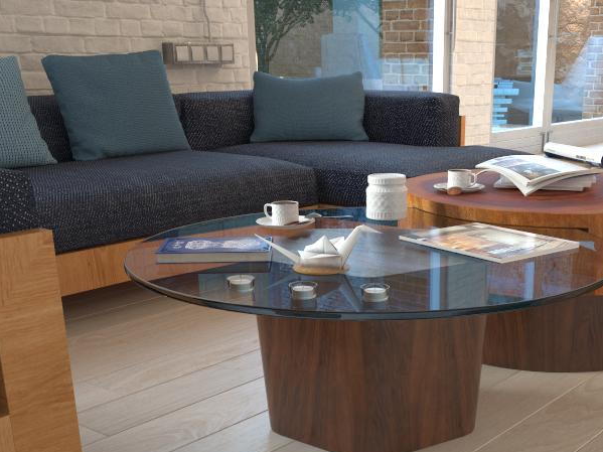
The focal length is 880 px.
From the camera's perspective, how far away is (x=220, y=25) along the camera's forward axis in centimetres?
484

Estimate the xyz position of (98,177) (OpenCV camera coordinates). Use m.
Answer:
(-0.67, -0.15, 3.07)

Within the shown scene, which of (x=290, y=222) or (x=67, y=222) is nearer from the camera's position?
(x=290, y=222)

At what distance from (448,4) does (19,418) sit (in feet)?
17.8

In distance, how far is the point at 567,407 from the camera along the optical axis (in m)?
2.06

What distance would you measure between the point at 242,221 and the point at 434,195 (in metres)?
0.54

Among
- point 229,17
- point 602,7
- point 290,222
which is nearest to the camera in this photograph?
point 290,222

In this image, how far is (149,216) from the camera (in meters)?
3.00

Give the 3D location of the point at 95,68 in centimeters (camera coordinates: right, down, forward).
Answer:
(-78, -58, 363)

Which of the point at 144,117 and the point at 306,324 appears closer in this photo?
the point at 306,324

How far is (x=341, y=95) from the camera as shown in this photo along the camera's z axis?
14.3ft

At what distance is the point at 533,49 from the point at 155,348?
18.7 feet

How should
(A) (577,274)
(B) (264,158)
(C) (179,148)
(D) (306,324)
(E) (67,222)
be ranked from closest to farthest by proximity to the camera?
1. (A) (577,274)
2. (D) (306,324)
3. (E) (67,222)
4. (B) (264,158)
5. (C) (179,148)

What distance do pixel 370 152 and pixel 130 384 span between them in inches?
70.9

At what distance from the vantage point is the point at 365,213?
239 centimetres

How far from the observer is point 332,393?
182 cm

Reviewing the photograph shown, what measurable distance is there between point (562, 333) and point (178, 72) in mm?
2888

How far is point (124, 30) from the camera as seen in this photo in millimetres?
4403

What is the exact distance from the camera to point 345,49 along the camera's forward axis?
5.74 metres

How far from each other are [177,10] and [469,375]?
320 centimetres

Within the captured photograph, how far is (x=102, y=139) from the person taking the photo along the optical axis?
3592 millimetres

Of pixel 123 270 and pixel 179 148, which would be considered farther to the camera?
pixel 179 148

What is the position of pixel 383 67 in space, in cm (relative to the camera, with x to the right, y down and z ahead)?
(55, -102, 603)
